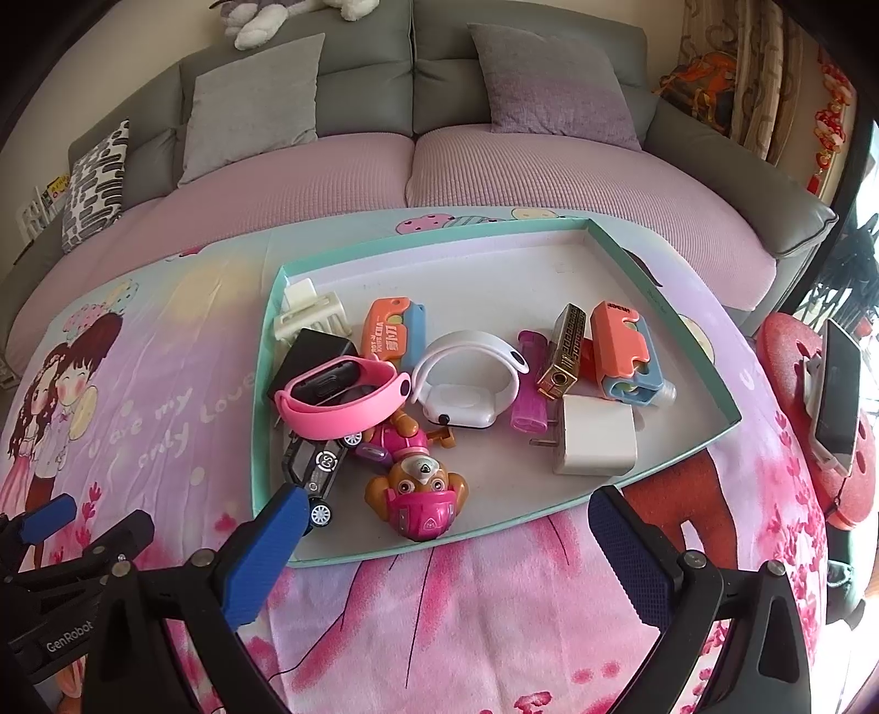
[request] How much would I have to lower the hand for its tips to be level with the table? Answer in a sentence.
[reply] The drop is 49mm.
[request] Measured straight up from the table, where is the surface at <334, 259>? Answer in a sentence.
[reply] It's 20mm up.
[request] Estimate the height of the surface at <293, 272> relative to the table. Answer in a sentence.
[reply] It's 19mm up.
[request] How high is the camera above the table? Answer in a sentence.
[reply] It's 178mm up.
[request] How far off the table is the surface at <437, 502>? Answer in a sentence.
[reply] It's 35mm up.
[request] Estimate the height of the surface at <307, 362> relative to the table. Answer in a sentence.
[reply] It's 28mm up.
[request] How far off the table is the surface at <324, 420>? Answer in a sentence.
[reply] Its height is 51mm.
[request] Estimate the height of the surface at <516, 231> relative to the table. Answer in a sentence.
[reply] Its height is 17mm.
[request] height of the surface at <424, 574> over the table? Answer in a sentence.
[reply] Its height is 0mm.
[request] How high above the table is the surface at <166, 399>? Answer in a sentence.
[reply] Its height is 0mm.
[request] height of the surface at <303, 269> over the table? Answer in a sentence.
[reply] It's 19mm up.
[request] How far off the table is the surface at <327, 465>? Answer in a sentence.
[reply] It's 28mm up.
